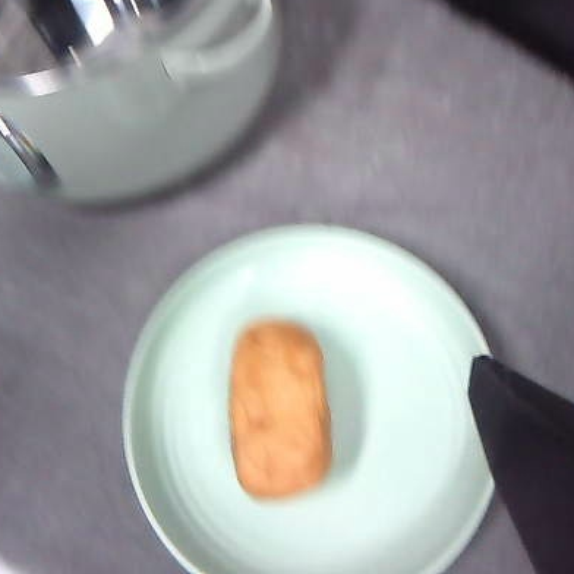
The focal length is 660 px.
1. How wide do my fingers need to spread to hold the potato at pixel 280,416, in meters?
0.048m
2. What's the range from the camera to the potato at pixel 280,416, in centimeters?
32.2cm
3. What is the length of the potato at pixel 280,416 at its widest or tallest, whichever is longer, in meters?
0.086m
